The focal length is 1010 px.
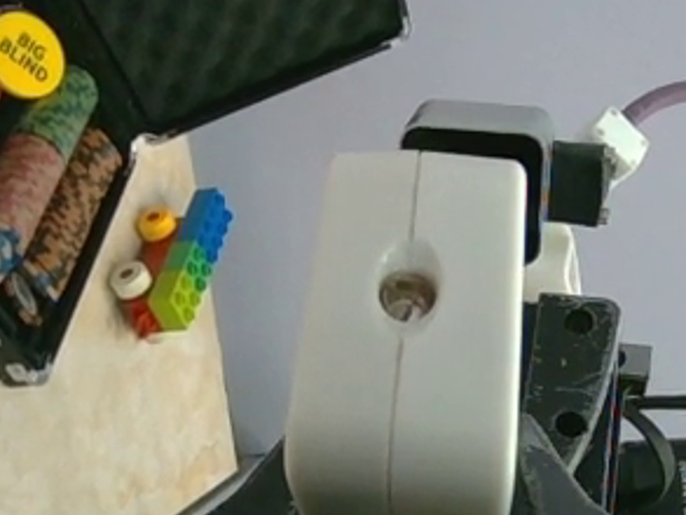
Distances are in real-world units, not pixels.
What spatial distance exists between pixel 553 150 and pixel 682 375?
616 millimetres

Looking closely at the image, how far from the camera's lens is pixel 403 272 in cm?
9.5

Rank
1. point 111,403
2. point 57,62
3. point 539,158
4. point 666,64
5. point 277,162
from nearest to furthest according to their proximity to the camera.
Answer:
point 539,158 → point 57,62 → point 111,403 → point 666,64 → point 277,162

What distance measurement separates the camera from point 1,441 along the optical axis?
0.601 m

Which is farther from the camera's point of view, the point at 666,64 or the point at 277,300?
the point at 277,300

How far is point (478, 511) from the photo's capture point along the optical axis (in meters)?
0.092

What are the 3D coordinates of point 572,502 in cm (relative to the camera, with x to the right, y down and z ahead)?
(2.7, 2.9, 11.7)

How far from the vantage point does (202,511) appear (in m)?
0.110

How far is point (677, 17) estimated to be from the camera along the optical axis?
821 mm

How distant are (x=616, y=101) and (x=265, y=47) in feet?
1.022

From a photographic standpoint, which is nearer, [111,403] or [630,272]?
[111,403]

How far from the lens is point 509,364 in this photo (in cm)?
9.2

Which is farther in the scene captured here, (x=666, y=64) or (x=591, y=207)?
(x=666, y=64)

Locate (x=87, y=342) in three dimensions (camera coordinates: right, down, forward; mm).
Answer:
(-172, 59, 700)

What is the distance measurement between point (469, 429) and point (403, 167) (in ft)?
0.086

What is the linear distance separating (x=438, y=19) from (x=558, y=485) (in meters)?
0.793

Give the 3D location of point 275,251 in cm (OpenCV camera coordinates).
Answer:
(-6.1, -0.5, 94.2)

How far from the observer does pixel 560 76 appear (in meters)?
0.853

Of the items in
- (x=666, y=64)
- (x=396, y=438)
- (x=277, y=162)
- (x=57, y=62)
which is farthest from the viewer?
(x=277, y=162)

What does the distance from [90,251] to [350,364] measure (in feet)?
1.898

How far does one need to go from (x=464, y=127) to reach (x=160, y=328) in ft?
1.602

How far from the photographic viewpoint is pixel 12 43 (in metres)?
0.608

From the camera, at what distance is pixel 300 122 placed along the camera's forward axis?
92.1 centimetres
